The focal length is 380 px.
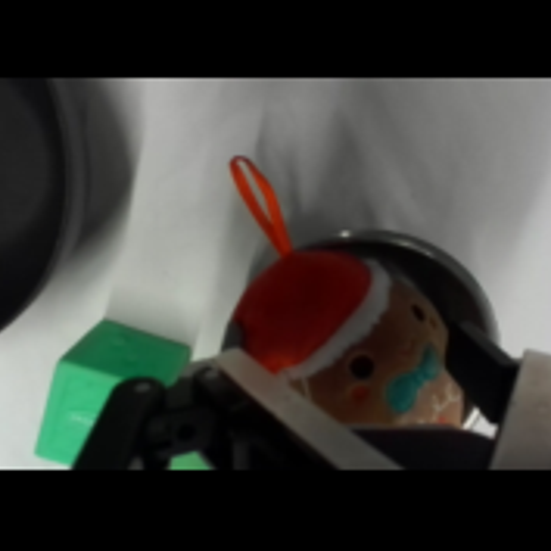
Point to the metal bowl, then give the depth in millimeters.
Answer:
(459,300), 179 millimeters

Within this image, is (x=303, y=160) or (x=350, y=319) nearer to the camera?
(x=350, y=319)

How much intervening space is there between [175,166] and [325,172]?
0.078 metres

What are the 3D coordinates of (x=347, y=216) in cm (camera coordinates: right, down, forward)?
(3.8, -3.2, 20.2)

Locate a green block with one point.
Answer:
(107,390)

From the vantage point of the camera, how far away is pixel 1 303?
6.84 inches

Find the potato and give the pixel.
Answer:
(350,337)

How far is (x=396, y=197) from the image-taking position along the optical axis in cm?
20.0

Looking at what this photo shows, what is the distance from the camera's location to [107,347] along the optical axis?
0.192m

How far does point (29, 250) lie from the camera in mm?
198

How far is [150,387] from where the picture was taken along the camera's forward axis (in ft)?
0.325

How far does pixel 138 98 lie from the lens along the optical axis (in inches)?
7.39

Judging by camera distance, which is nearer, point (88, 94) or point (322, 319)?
point (322, 319)

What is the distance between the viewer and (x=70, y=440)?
7.05 inches

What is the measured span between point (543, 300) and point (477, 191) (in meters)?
0.075

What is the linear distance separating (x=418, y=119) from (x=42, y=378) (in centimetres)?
25.6

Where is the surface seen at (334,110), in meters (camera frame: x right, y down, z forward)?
(0.030, -0.083, 0.190)

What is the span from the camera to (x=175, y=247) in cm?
20.5

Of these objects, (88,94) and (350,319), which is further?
(88,94)

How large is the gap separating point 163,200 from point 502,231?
0.601 feet
